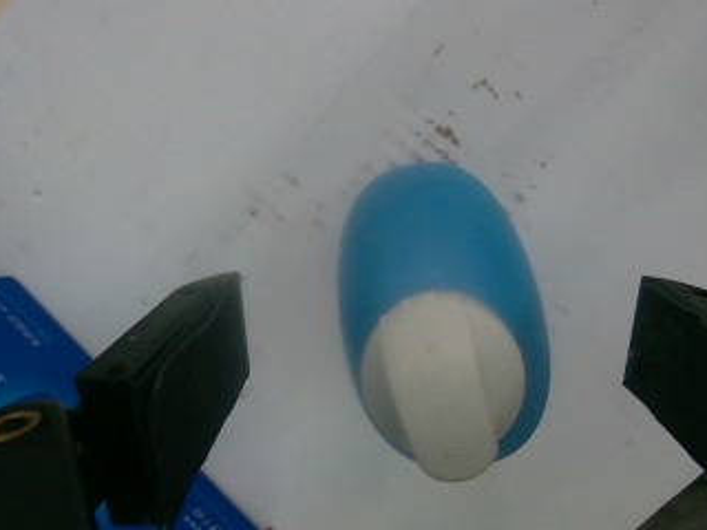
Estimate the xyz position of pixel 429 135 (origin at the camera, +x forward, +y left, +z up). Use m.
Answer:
(0.275, -0.044, 0.075)

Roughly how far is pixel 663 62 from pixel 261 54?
0.227m

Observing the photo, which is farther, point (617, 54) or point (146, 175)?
point (146, 175)

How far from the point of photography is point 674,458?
26.0cm

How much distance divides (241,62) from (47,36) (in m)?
0.131

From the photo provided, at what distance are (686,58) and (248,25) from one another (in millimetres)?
248

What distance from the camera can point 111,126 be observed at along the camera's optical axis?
313 mm

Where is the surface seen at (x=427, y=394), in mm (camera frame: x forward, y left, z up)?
(86, -14, -23)

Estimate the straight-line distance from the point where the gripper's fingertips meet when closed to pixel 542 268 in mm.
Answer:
179

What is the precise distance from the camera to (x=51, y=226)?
0.327 m

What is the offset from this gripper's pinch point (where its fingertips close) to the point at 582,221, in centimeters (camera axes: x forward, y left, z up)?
(14.9, -11.1, 3.2)

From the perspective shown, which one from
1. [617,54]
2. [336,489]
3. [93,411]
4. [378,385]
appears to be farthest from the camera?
[336,489]

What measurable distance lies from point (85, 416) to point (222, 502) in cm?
27.9

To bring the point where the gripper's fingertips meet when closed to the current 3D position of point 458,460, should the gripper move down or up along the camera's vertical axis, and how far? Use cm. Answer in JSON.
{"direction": "down", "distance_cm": 2.7}

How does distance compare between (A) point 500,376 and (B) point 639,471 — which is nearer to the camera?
(A) point 500,376

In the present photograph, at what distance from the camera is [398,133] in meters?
0.278

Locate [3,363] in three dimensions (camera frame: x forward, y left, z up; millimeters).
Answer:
(276, 192, -54)

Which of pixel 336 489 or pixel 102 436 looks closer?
pixel 102 436

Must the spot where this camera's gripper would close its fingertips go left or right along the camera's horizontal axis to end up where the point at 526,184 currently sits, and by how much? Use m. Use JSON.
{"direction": "right", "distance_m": 0.081}

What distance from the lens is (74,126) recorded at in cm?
31.8

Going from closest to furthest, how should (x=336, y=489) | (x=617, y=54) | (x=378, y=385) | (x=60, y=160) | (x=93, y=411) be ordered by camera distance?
(x=93, y=411) < (x=378, y=385) < (x=617, y=54) < (x=336, y=489) < (x=60, y=160)

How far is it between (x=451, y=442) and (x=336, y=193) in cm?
21.8

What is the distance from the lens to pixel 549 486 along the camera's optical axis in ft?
0.903

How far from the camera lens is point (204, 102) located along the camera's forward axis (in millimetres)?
300

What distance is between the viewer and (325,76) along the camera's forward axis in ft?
0.931

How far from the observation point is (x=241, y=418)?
12.19 inches

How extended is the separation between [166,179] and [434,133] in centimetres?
16.8
